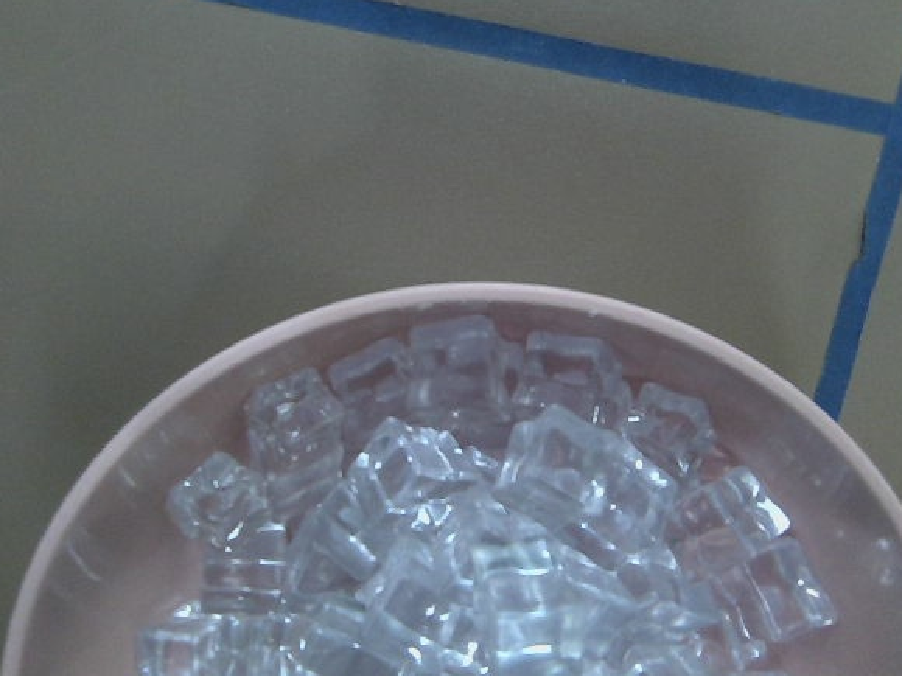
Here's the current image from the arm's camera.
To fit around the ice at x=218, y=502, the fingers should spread 1.0 in.
